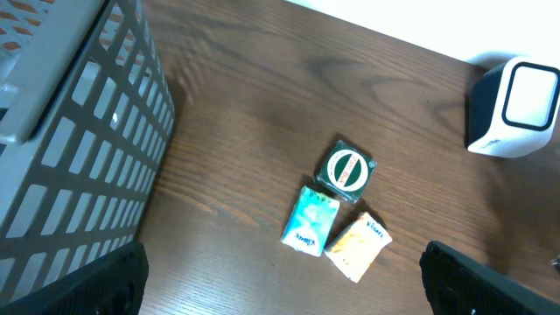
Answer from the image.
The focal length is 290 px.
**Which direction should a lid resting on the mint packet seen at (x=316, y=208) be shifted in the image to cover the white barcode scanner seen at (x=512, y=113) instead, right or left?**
Right.

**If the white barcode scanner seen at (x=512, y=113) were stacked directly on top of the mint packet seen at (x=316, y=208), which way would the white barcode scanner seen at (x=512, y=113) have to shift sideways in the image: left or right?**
Left.

